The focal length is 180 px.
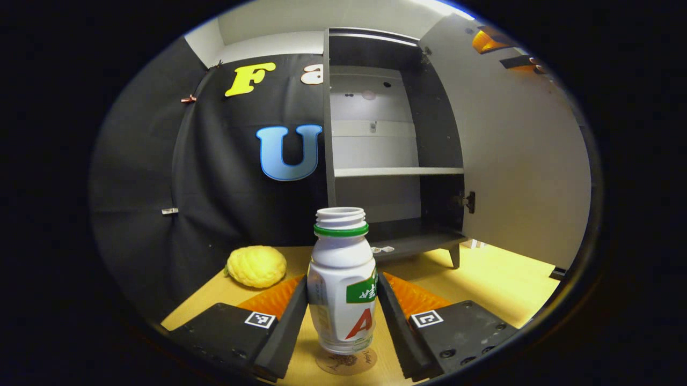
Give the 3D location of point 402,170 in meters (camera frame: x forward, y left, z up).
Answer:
(0.318, -0.119, 0.053)

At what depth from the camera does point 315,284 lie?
10.8 centimetres

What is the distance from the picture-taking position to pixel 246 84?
25.37 inches

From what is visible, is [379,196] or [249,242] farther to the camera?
[249,242]

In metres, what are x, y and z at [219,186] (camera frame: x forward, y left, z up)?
(0.640, 0.556, 0.040)

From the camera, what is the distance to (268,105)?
677mm

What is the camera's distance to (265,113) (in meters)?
0.675

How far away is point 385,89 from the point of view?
0.589 metres

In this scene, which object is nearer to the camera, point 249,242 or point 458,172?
point 458,172

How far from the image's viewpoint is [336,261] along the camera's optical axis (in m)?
0.104

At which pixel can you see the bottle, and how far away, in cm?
[342, 284], 10.0 cm

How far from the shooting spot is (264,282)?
0.336 m

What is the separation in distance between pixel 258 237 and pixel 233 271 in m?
0.369

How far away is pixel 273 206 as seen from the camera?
0.699 metres

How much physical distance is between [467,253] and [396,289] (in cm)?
54.6

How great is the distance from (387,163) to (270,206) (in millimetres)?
519

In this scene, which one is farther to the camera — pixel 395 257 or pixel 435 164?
pixel 435 164

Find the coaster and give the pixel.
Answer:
[346, 361]

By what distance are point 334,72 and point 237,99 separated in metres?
0.516
